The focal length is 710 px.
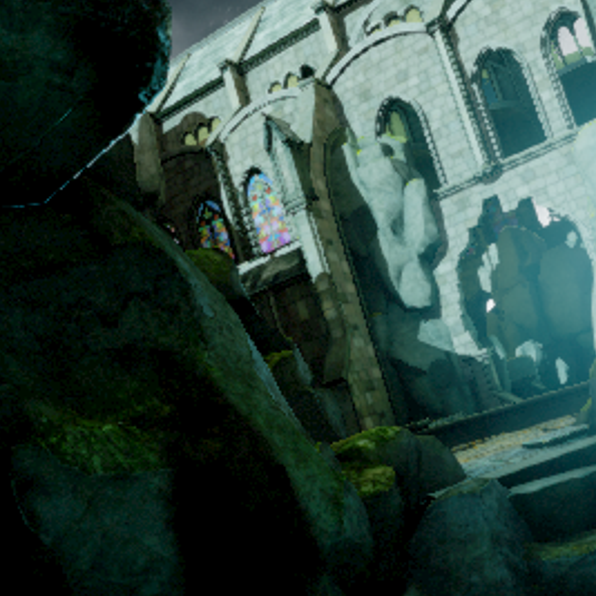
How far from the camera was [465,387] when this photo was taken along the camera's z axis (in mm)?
27214

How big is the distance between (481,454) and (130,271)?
8.99m

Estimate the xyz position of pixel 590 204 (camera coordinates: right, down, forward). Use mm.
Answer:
(8815, -2801, 20395)

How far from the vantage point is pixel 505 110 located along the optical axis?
39394 millimetres

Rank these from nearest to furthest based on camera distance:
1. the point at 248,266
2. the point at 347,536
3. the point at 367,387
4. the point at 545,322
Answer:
the point at 347,536, the point at 367,387, the point at 248,266, the point at 545,322

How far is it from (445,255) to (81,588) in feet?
75.9

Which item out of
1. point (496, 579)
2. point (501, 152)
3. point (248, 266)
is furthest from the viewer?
point (248, 266)

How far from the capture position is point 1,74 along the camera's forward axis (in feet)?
21.8

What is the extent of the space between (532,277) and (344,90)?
16.6m

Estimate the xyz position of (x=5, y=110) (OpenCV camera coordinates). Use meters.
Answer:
(-2.58, -1.69, 6.99)

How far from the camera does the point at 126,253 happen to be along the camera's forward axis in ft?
28.8

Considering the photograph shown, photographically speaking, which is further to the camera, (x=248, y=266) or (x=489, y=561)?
(x=248, y=266)

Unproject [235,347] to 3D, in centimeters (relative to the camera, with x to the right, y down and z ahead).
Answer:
(-73, 63, 920)

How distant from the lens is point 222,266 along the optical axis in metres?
12.1

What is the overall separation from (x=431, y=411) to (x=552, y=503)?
1770cm

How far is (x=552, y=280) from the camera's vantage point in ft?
125

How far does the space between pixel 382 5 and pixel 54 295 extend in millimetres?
29317

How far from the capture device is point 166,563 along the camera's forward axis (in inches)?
253

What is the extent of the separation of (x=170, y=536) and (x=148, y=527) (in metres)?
0.21

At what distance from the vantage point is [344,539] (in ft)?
24.4

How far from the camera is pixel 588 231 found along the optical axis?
24.4 meters

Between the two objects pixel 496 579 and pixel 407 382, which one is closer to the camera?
pixel 496 579

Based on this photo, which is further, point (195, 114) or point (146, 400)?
point (195, 114)
